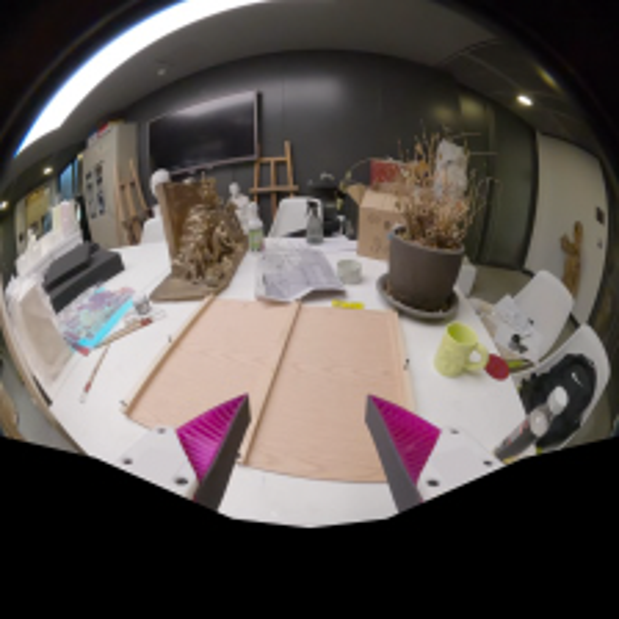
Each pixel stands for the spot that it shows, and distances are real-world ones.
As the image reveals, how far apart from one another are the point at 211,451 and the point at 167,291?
0.80m

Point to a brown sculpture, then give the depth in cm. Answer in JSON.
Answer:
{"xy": [203, 244], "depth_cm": 76.1}

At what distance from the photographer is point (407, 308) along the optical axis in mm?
606

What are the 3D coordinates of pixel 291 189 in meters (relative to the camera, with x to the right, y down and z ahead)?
(-0.203, -1.237, 2.297)

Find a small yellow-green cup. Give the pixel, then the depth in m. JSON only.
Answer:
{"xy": [460, 349], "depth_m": 0.413}

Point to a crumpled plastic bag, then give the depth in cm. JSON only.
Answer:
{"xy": [297, 269], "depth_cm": 87.4}

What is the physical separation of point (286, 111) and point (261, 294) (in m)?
2.40

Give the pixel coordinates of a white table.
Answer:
(98, 388)

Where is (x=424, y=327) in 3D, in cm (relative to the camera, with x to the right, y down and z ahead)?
(30.7, 5.2, 60.4)

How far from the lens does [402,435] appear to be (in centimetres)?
9.8

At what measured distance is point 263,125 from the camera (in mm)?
2013

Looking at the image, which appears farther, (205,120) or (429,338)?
(205,120)

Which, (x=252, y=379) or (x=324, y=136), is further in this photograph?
(x=324, y=136)

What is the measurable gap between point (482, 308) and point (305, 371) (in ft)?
3.98

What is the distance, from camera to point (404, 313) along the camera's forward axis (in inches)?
25.86

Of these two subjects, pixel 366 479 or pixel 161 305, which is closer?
pixel 366 479

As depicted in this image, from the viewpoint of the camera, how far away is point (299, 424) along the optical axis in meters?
0.38

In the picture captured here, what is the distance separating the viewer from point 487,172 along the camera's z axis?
6.968 ft

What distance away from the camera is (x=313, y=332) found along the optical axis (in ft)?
1.93

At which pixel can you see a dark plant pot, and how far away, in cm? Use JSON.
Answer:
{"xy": [424, 269], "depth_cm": 56.1}

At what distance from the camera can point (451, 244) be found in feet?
1.89

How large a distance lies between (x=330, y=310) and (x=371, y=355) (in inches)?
7.62
